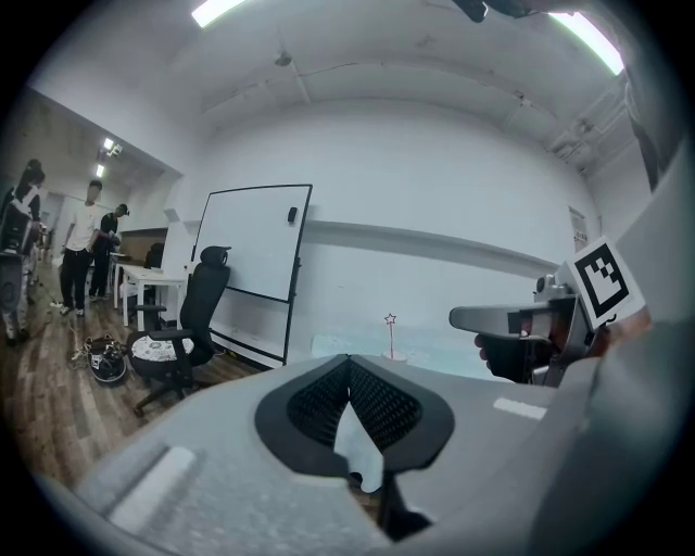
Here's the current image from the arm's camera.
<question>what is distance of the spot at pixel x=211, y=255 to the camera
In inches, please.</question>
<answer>That's 39.4 in.</answer>
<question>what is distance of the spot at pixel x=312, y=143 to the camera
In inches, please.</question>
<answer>The depth is 54.1 in.</answer>
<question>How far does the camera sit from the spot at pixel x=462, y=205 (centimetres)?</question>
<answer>Maybe 111.1 cm.</answer>
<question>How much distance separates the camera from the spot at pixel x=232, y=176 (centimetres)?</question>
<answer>Maybe 152.1 cm.</answer>
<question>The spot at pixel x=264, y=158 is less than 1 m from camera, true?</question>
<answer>no</answer>
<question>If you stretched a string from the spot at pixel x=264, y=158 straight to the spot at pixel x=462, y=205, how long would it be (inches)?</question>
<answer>Straight line: 79.2 in.</answer>
